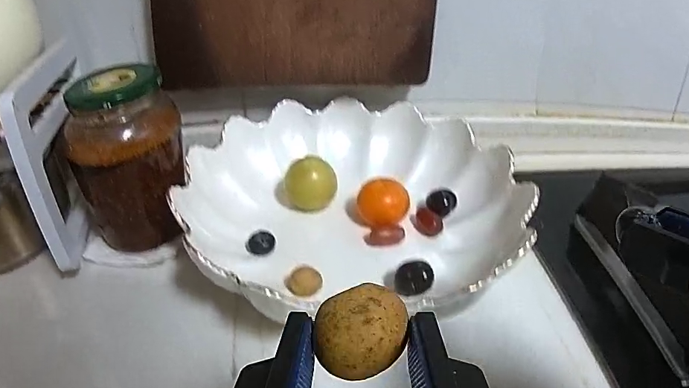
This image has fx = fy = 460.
Question: If both were identical tools, which would look larger to this wrist camera, the green fruit located at (309, 184) or the small tan round fruit located at (359, 322)?
Answer: the small tan round fruit

Question: If a camera held a short fixed distance away must tile images to capture a whole object, which of the green fruit located at (309, 184) or the small tan round fruit located at (359, 322) would need more tiles?
Answer: the green fruit

Question: Under the rule 'ignore the small tan round fruit located at (359, 322) unless it is the nearer of it and the green fruit located at (309, 184) to the lens', is the small tan round fruit located at (359, 322) ignored?
Answer: no

Question: When packing a bag, which of the small tan round fruit located at (359, 322) or the green fruit located at (309, 184) is the less bulky item to fit in?
Answer: the small tan round fruit

Question: With sorted(objs, key=lambda o: o.x), would the white scalloped bowl located at (231, 194) appear before or after a detection at the image's centre column?
Answer: before

